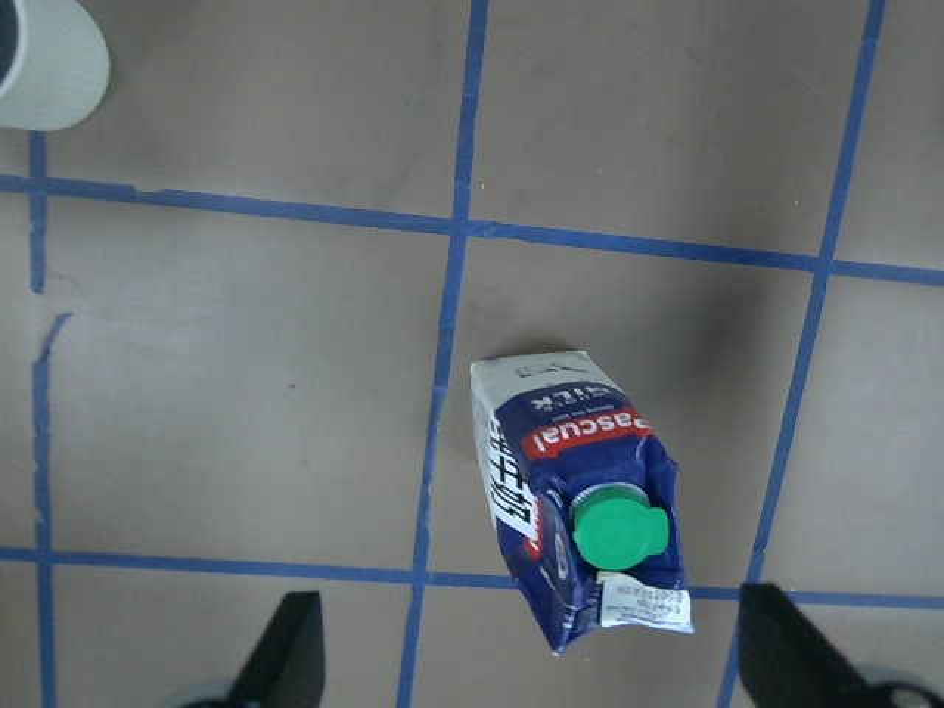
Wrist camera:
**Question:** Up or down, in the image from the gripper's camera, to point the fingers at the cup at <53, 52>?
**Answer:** up

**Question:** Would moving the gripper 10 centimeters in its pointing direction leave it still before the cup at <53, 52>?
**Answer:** yes

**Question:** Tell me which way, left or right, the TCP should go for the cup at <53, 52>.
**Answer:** left

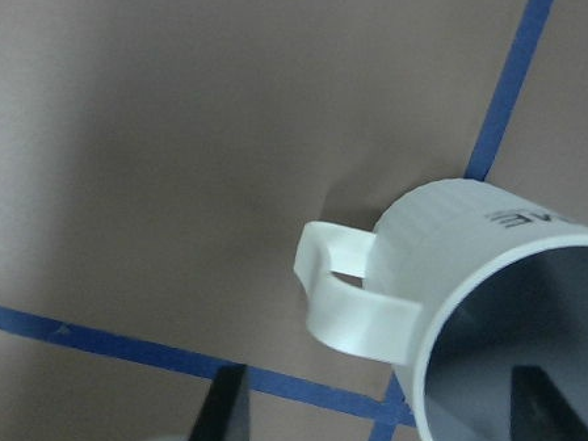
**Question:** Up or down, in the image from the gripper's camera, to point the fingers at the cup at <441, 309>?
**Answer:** up

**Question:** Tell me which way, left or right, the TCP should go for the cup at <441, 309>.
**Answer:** right

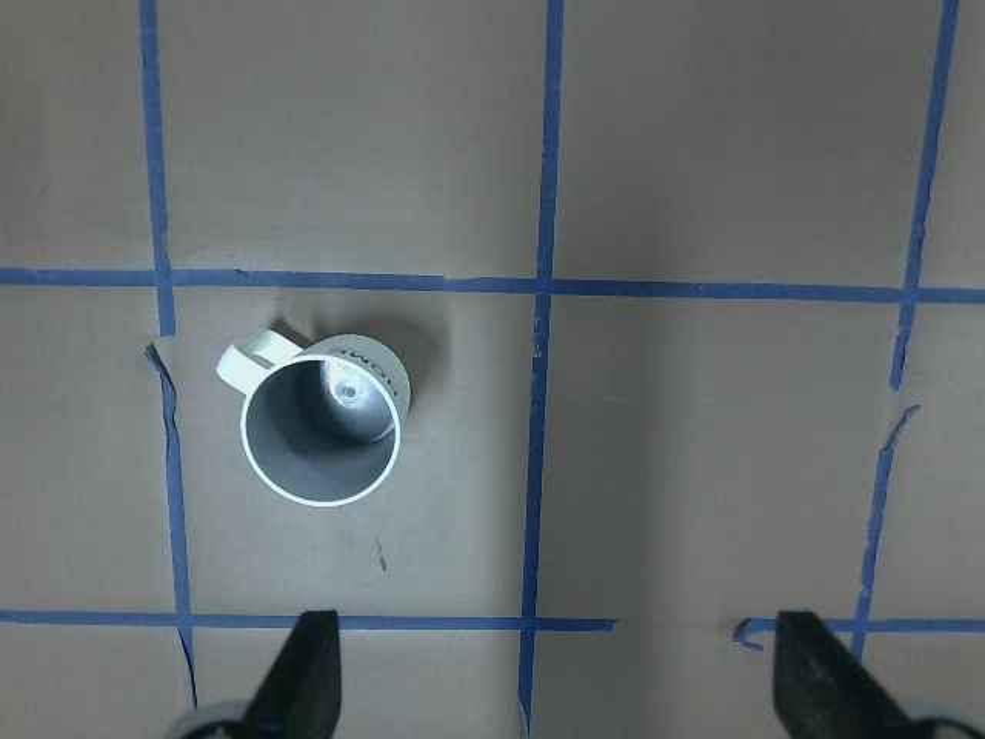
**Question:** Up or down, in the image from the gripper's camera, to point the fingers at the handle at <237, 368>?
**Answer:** up

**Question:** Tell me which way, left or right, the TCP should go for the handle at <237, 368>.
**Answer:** left

